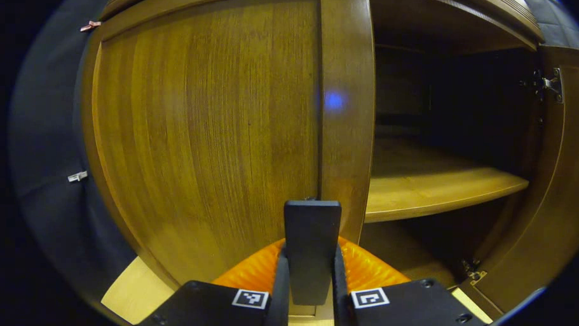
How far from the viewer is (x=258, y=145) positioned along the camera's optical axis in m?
0.135

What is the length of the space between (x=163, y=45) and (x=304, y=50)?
0.368ft

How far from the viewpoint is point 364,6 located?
90 mm

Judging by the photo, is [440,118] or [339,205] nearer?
[339,205]

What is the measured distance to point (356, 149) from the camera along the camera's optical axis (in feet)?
0.423

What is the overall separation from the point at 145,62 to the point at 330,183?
183 millimetres

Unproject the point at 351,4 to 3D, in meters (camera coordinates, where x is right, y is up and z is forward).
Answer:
(0.038, 0.118, 0.091)

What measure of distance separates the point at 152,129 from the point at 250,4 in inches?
5.13

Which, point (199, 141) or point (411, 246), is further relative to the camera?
point (411, 246)

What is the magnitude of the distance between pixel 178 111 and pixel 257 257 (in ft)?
0.414

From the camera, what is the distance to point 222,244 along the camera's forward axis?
0.174m

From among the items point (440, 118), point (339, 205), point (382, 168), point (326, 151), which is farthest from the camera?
point (440, 118)

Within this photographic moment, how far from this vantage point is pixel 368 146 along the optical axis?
12.8 centimetres

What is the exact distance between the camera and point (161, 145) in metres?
0.140

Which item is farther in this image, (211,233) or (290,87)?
(211,233)

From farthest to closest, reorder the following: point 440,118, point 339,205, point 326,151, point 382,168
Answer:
point 440,118 → point 382,168 → point 326,151 → point 339,205

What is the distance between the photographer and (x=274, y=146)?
5.28 inches

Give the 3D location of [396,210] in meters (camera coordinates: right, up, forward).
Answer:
(0.090, -0.048, 0.153)

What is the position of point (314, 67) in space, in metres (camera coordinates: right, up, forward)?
(0.015, 0.067, 0.113)

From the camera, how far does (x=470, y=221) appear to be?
25.9 centimetres

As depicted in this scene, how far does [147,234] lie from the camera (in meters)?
0.186

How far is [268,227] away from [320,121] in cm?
10.4

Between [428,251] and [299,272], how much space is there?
17.97 inches
